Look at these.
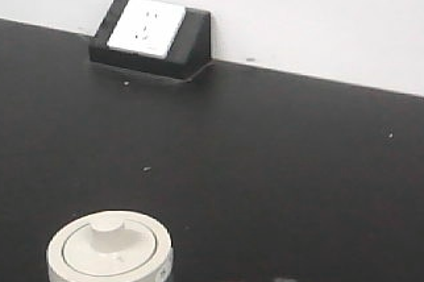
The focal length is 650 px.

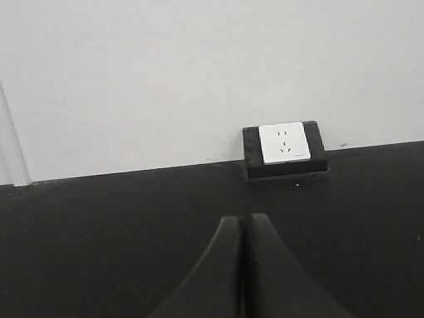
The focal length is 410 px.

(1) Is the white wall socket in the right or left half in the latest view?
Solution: Right.
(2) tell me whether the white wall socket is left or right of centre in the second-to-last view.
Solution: Left.
